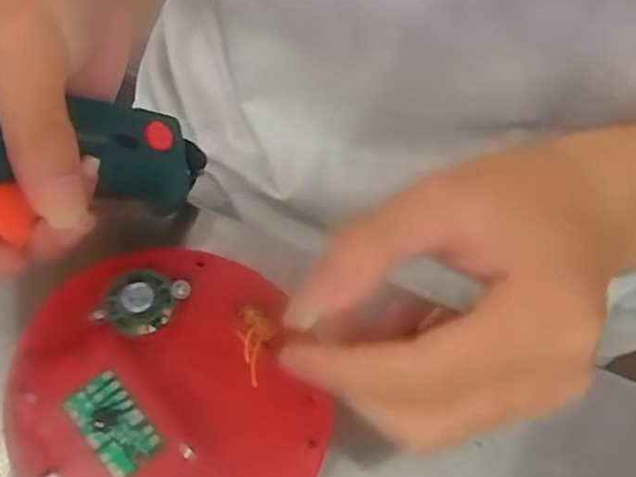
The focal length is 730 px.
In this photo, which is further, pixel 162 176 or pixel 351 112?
pixel 351 112

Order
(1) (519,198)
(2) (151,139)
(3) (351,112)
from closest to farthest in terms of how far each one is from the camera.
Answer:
(1) (519,198) → (2) (151,139) → (3) (351,112)

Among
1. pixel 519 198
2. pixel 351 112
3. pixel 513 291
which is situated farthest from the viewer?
pixel 351 112

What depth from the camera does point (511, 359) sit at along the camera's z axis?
21.7 centimetres

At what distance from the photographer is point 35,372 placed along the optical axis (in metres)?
0.263

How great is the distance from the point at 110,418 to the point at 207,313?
0.059m

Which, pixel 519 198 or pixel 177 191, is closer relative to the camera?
pixel 519 198

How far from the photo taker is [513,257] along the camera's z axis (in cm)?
22.9

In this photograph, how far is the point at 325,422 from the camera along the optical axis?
28.0 cm

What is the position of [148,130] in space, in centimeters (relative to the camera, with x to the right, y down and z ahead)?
(-6.7, -4.2, 27.6)

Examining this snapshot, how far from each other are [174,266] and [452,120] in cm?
15.3

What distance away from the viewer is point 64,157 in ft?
0.720

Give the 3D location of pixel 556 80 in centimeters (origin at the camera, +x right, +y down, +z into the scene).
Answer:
(9.7, -6.7, 33.0)

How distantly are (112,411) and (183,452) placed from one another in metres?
0.030

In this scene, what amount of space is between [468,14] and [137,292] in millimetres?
169

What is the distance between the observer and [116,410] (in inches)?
10.06

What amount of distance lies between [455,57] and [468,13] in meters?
0.027

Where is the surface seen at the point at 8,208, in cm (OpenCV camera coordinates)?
(-10.1, -1.0, 22.2)

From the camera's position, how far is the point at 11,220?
222 millimetres

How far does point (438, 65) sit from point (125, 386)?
187mm

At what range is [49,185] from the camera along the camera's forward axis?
216 mm

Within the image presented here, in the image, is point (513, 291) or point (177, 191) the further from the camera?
point (177, 191)

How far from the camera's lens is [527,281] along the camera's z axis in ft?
0.730
